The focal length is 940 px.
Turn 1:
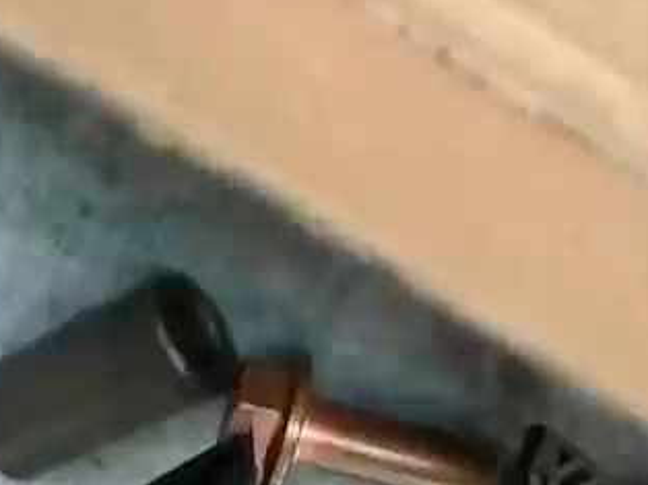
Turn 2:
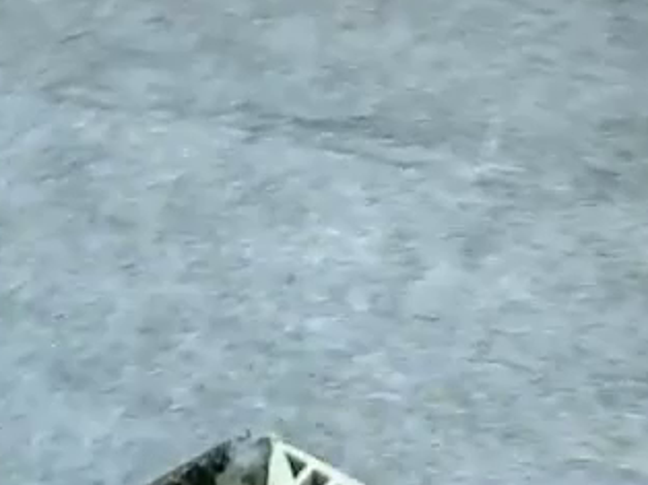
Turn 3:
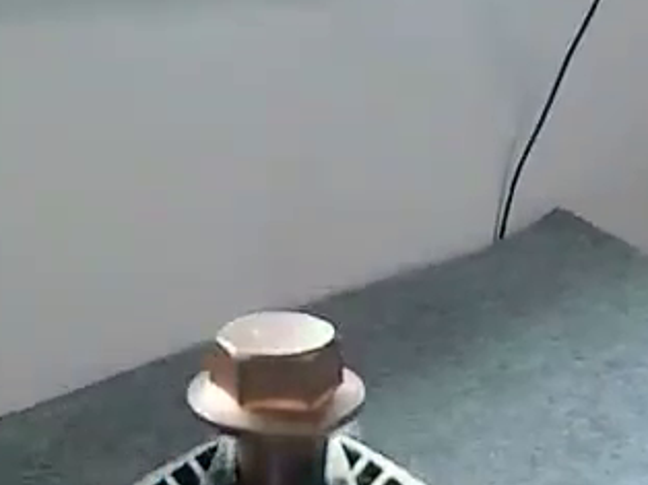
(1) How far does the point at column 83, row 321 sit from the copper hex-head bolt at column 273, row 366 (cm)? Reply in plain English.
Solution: Around 41 cm.
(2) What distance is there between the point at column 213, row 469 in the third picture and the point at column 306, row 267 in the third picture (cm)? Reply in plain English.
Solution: roughly 49 cm
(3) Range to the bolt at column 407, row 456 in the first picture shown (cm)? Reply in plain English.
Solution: Looks like 12 cm.
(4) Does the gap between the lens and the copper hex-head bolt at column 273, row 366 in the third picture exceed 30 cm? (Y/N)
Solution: N
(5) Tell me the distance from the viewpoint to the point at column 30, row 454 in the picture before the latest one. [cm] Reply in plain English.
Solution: It's roughly 23 cm from the lens.
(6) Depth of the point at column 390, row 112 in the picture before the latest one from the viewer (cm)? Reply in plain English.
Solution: The point at column 390, row 112 in the picture before the latest one sits about 28 cm away.
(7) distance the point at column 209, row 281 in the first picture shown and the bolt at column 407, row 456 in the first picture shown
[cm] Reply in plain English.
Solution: Approximately 3 cm.
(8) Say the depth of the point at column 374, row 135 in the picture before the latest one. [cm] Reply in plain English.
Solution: It's roughly 28 cm from the lens.
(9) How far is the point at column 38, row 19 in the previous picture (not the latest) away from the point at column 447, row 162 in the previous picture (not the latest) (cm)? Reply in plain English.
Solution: Somewhere around 15 cm.
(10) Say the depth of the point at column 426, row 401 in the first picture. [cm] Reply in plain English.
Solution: Roughly 12 cm from the viewpoint.
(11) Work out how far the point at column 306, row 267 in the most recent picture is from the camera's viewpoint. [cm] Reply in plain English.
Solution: It's roughly 61 cm from the lens.
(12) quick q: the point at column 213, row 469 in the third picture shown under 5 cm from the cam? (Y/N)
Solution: N
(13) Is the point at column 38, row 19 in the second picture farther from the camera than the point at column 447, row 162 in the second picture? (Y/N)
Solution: Y
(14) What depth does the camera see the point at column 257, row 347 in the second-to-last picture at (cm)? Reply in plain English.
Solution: Roughly 24 cm from the viewpoint.
